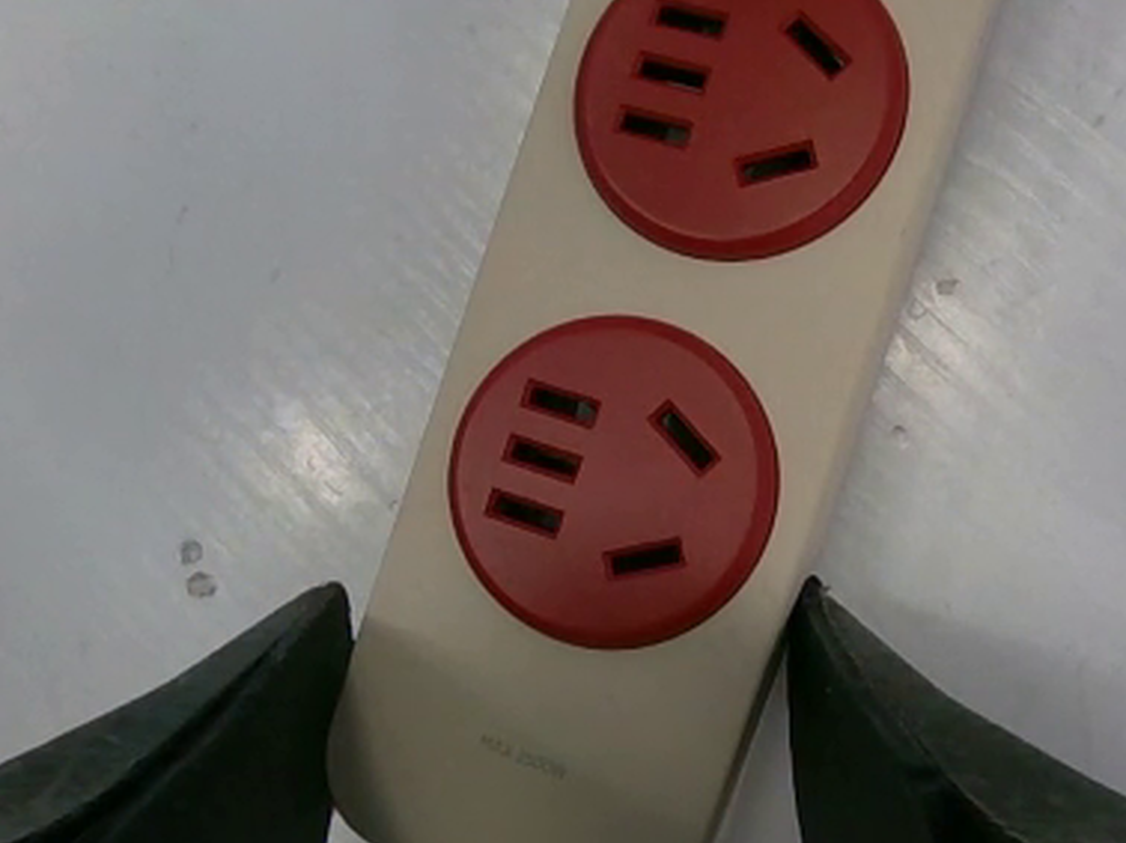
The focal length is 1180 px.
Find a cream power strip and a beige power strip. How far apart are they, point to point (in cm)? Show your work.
Cream power strip: pixel (740, 141), depth ~ 12.5 cm
Beige power strip: pixel (555, 770), depth ~ 12.6 cm
Difference in the image plane ~ 7.0 cm
Depth difference = 12.6 - 12.5 = 0.1 cm
Distance = sqrt(difference in the image plane**2 + depth difference**2) = sqrt(7.0**2 + 0.1**2) = 7.0 cm
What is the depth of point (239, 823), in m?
0.11
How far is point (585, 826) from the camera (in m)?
0.13
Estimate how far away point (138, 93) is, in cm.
17.8
